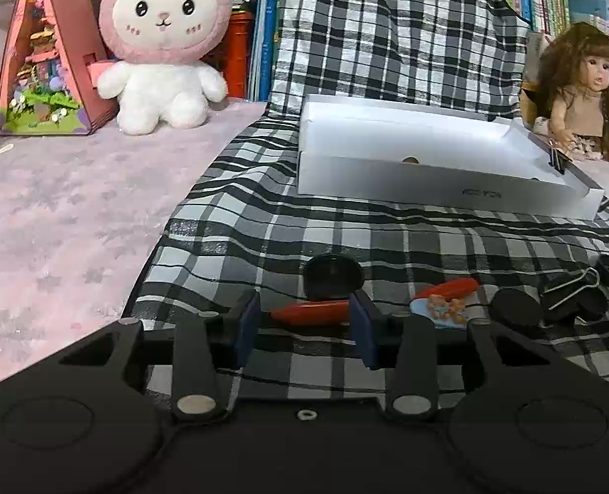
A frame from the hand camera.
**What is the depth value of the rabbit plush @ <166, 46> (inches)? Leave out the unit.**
14.5

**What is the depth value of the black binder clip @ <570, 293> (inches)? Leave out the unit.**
7.2

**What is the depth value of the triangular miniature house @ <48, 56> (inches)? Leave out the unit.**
13.9

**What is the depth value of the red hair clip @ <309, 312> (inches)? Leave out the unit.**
7.0

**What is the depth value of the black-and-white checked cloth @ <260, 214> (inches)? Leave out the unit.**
10.2

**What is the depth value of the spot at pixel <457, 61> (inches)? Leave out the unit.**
18.2

